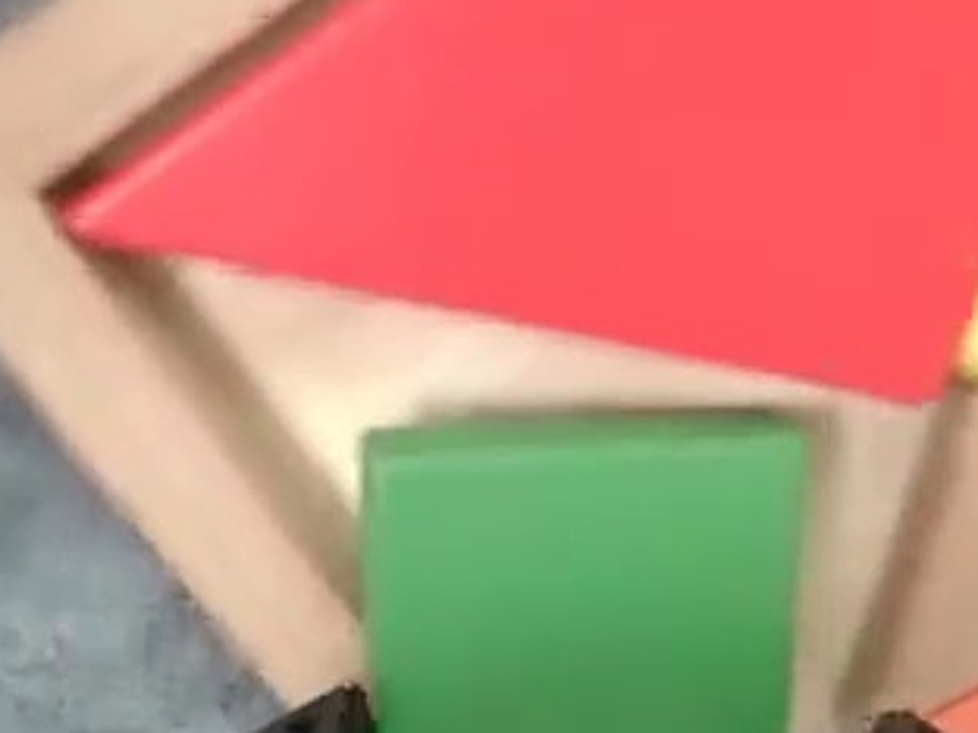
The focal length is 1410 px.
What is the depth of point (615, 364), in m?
0.12
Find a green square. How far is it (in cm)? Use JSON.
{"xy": [578, 574], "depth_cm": 11.6}
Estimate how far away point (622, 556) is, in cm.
11.5
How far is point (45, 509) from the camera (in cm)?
12.6
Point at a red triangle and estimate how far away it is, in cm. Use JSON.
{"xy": [703, 98], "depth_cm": 10.3}
